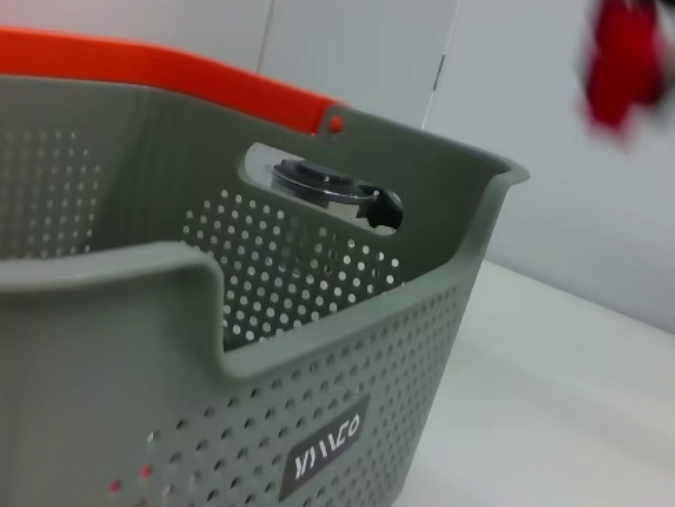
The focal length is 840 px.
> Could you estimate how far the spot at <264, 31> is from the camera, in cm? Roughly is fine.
66 centimeters.
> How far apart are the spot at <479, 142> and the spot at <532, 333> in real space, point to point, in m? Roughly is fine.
0.28 meters.
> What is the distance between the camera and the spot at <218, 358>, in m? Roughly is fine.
0.21 meters.
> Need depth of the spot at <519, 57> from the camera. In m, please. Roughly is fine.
0.94 meters.
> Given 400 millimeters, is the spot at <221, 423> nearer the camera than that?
Yep.
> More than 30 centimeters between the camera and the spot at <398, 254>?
Yep.
